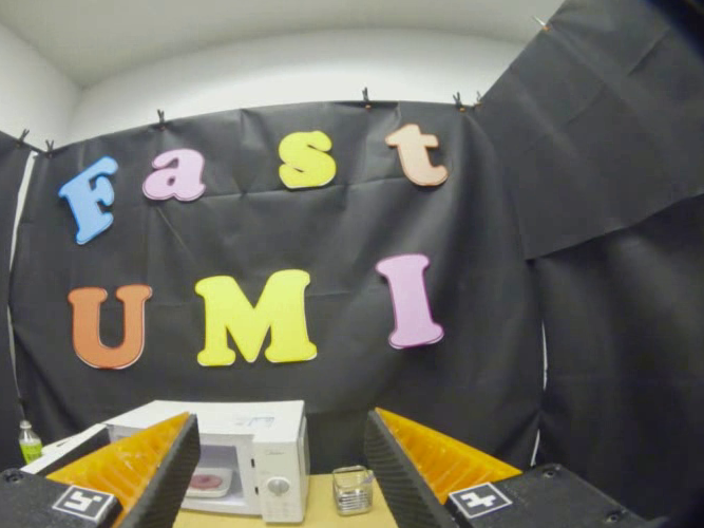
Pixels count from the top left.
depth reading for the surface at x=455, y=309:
38.7 inches
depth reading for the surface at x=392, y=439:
4.7 inches
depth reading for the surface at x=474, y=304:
39.0 inches
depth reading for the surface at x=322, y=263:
38.7 inches
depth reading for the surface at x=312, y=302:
37.2 inches
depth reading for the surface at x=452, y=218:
40.5 inches
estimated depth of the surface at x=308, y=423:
33.1 inches
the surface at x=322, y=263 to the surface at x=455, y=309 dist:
16.9 inches
